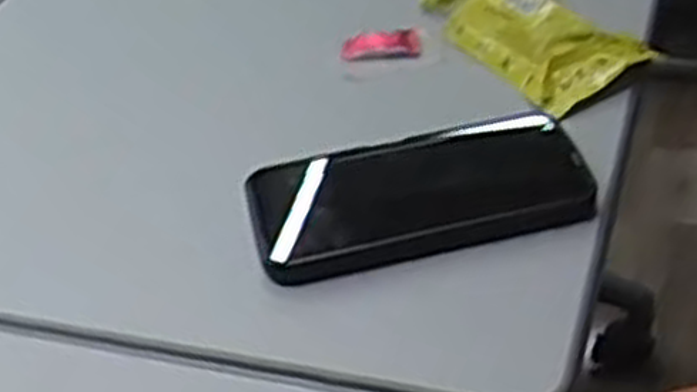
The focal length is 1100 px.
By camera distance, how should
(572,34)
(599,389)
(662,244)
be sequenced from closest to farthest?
(572,34), (599,389), (662,244)

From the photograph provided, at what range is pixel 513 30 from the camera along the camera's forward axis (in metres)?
0.67

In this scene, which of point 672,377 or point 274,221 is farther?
point 672,377

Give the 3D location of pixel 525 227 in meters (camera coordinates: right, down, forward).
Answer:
(0.089, 0.016, 0.551)

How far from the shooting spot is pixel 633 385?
120.2 cm

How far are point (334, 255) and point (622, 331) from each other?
0.78 meters

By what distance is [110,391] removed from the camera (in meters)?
0.50

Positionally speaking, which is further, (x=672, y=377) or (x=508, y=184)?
(x=672, y=377)

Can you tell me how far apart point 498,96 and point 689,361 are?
2.282 ft

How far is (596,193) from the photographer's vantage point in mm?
558

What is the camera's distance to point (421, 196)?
54.6cm

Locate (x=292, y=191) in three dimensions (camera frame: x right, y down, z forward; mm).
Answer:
(-29, -2, 577)

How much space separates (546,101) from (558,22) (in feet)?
0.22

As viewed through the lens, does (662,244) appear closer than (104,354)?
No

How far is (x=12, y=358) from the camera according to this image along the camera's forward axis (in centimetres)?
51.1

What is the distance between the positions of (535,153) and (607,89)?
0.10 metres

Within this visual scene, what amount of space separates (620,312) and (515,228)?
731 millimetres

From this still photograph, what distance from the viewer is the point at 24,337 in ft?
1.71

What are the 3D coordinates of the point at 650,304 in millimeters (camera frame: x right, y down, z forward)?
(344, 124, 1240)

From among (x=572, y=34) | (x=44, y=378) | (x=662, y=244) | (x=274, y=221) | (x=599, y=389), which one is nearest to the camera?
(x=44, y=378)

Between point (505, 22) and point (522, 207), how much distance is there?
0.556 feet

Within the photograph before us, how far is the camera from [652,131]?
58.98 inches

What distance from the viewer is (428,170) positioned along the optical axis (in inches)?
22.13
